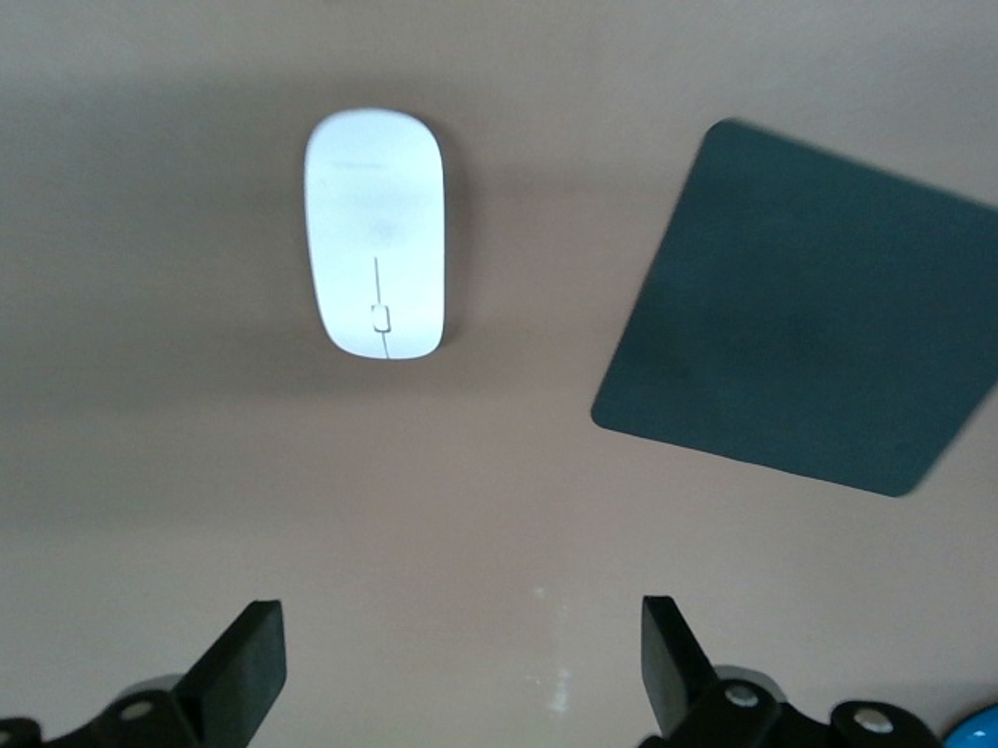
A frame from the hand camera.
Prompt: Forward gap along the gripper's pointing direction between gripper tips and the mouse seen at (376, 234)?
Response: Approx. 104mm.

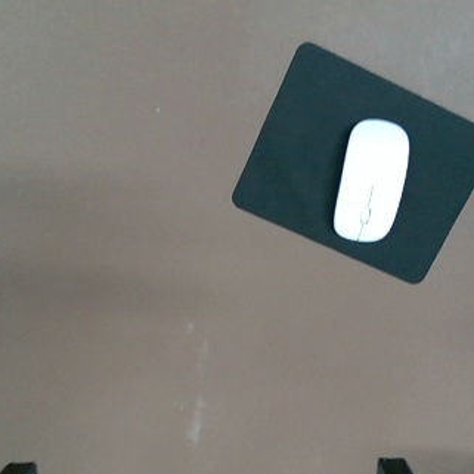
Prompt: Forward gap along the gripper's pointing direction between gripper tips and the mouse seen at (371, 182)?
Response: Approx. 375mm.

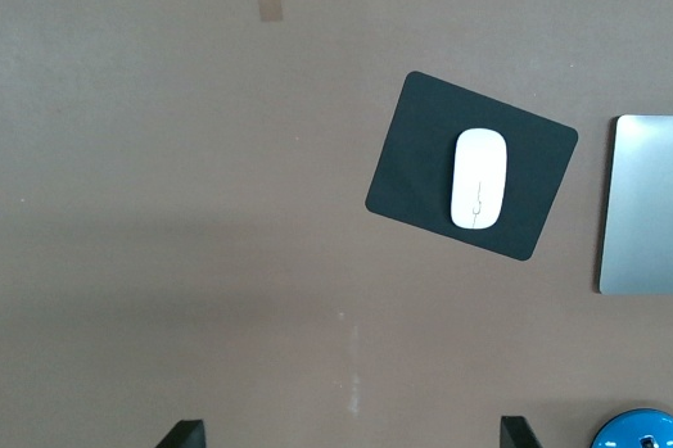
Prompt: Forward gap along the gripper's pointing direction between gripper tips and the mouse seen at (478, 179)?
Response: Approx. 403mm.

